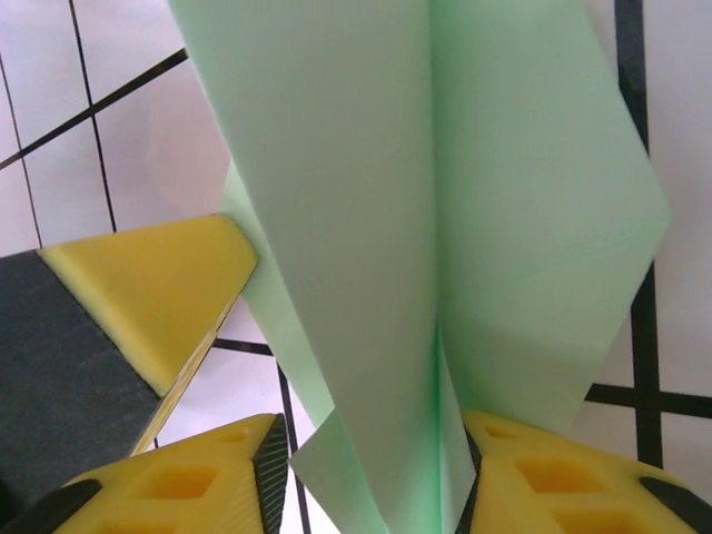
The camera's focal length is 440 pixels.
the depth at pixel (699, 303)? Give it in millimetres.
73
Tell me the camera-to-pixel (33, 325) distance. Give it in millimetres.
80
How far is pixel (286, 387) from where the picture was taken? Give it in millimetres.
143
